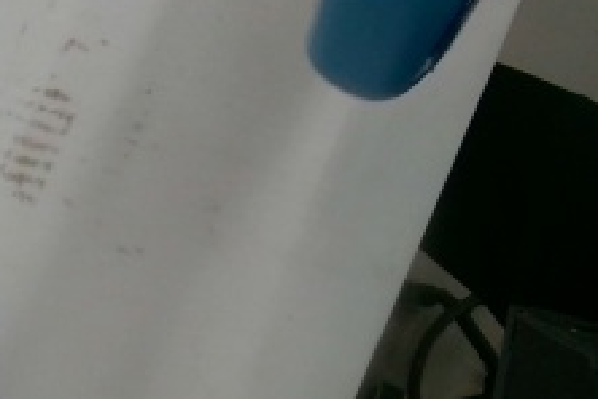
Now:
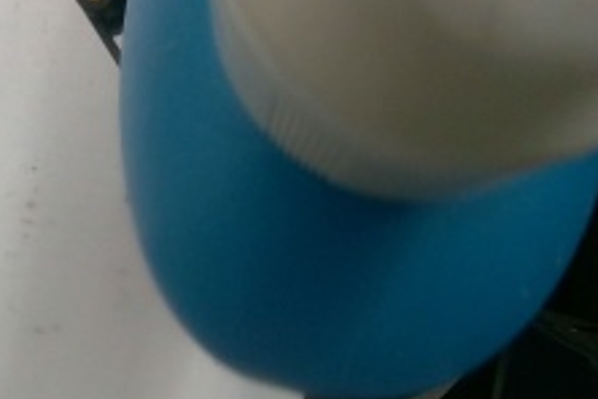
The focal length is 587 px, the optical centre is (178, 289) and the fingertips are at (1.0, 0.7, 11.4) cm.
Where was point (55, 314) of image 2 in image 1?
[140, 237]
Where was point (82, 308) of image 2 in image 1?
[167, 236]
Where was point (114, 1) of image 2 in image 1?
out of view
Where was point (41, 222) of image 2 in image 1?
[145, 145]
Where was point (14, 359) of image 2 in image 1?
[89, 273]
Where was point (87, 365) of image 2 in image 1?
[161, 292]
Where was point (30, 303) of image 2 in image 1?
[119, 221]
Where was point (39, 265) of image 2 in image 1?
[134, 186]
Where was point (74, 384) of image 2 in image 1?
[145, 308]
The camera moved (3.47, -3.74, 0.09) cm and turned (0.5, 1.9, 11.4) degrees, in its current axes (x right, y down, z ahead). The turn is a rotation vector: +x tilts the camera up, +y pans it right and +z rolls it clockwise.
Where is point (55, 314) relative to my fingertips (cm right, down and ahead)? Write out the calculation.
In image 1: (140, 237)
Lens distortion: small
Without the rotation = (140, 237) rotated by (-0.5, -1.9, -11.4) degrees = (112, 252)
Shift in y = 252 − 314 = -62 px
Pixels from centre = 252 − 289 = -37 px
Depth = (focal length × move down − pixels from centre × move ahead) ÷ shift = (587 × (-3.74) − (-37) × 0.09) ÷ (-62) = (-2195.38 − (-3.33)) ÷ (-62) = -2192.05 ÷ (-62) = 35.4 cm
Right of the camera = (x − centre x) × depth ÷ focal length = (55 − 178) × 35.4 ÷ 587 = -7.4 cm
Down from the camera = (y − centre y) × depth ÷ focal length = (314 − 289) × 35.4 ÷ 587 = 1.5 cm
Offset = (right, down, depth) − fingertips = (-7.4, 1.5, 35.4) − (1.0, 0.7, 11.4) = (-8.4, 0.8, 24.0) cm
Between the fingers? no
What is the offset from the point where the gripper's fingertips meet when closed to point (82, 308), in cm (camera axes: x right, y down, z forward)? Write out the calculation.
In image 1: (167, 236)
Lens distortion: small
Without the rotation = (167, 236) rotated by (-0.5, -1.9, -11.4) degrees = (138, 246)
Shift in y = 246 − 308 = -62 px
Pixels from centre = 246 − 289 = -43 px
Depth = (focal length × move down − pixels from centre × move ahead) ÷ shift = (587 × (-3.74) − (-43) × 0.09) ÷ (-62) = (-2195.38 − (-3.87)) ÷ (-62) = -2191.51 ÷ (-62) = 35.3 cm
Right of the camera = (x − centre x) × depth ÷ focal length = (82 − 178) × 35.3 ÷ 587 = -5.8 cm
Down from the camera = (y − centre y) × depth ÷ focal length = (308 − 289) × 35.3 ÷ 587 = 1.1 cm
Offset = (right, down, depth) − fingertips = (-5.8, 1.1, 35.3) − (1.0, 0.7, 11.4) = (-6.8, 0.4, 23.9) cm
Between the fingers? no
